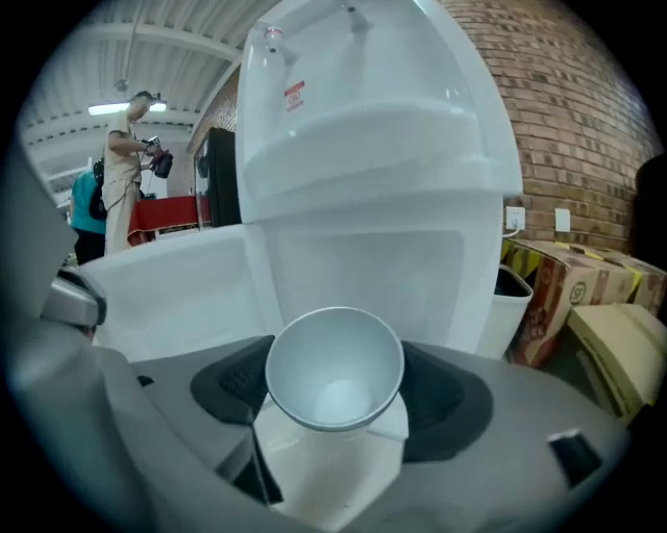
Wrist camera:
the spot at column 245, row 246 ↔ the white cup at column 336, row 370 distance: 18.9 cm.
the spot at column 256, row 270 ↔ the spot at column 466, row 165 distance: 25.7 cm.
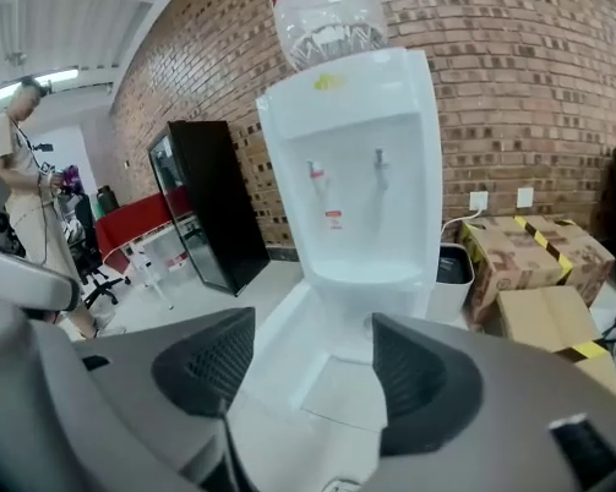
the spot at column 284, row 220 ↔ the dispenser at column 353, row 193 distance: 87.2 cm.
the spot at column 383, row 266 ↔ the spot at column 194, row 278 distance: 149.4 cm.
